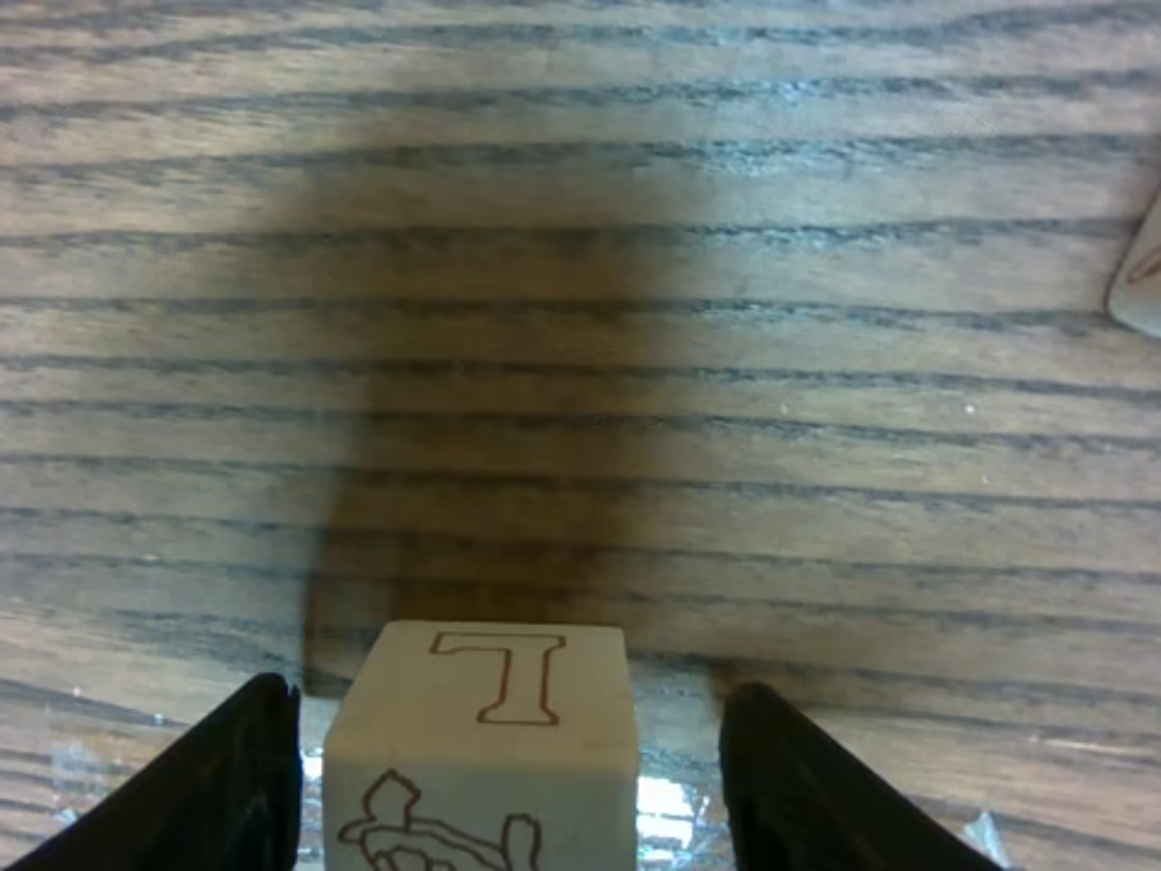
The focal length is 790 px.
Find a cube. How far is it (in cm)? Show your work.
Location: (480, 782)
Edges: (325, 746), (637, 746)
Size in pixels = 637 - 325 = 312 px
Real size ~ 2.9 cm
Distance from the camera = focal length * real size / size in pixels = 790 * 2.9 / 312 = 7.3 cm
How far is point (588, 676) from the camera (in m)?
0.085
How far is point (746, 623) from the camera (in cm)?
9.8
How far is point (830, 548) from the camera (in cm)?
9.6
